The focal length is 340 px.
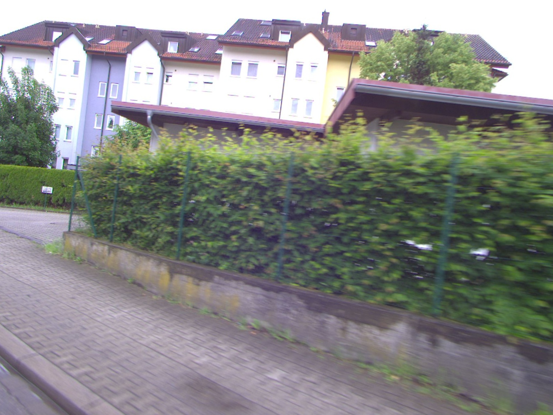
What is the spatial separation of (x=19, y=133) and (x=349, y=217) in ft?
87.9

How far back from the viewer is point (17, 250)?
276 inches

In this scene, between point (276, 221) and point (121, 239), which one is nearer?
point (276, 221)

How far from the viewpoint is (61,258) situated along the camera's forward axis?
662 cm

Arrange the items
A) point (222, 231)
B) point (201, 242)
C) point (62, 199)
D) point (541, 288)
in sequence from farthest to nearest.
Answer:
point (62, 199) → point (201, 242) → point (222, 231) → point (541, 288)

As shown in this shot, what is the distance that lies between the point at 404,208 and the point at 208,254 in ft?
9.50

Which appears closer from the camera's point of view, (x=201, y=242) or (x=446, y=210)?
(x=446, y=210)

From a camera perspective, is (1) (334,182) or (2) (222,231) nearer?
(1) (334,182)

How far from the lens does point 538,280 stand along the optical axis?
325 centimetres

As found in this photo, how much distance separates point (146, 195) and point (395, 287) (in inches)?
166

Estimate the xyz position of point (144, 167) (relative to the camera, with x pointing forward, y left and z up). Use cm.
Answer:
(555, 218, 63)

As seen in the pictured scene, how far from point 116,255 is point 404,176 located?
4.73 metres

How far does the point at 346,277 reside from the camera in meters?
3.96

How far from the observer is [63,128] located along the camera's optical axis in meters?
30.0

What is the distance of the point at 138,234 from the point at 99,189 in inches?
71.2

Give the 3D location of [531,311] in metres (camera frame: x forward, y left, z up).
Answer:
(3.24, -2.37, -0.93)

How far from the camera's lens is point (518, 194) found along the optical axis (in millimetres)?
3295

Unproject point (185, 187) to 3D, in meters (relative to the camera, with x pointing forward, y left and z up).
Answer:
(5.10, 1.37, 0.29)

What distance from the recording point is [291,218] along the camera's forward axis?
501 cm

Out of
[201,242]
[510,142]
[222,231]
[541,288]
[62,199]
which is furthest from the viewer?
[62,199]

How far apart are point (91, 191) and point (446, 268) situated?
650 cm

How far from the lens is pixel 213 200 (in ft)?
16.4

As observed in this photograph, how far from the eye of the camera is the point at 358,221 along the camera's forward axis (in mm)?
4016
